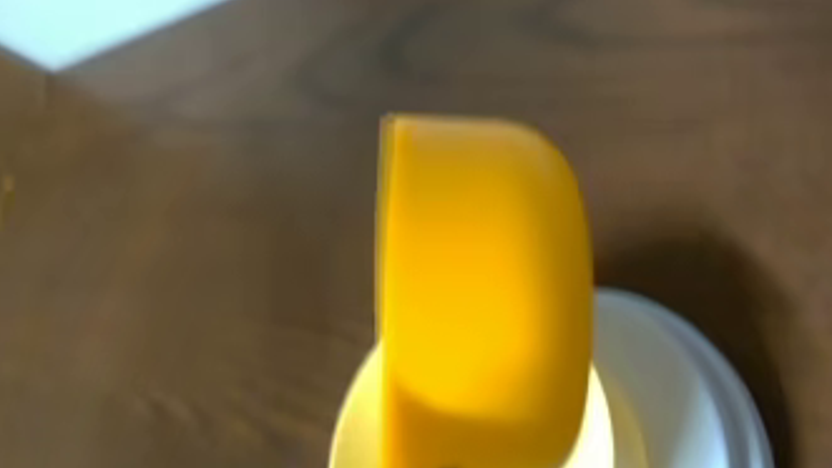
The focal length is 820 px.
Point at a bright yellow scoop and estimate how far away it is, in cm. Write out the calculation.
Pixel: (486, 278)
Endpoints: (378, 306), (591, 306)
Size in pixels = 591 - 378 = 213 px
True size ~ 3.0 cm
Distance from the camera = focal length * true size / size in pixels = 820 * 3.0 / 213 = 11.5 cm
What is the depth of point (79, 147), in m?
0.823
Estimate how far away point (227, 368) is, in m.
0.520
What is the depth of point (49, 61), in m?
0.936
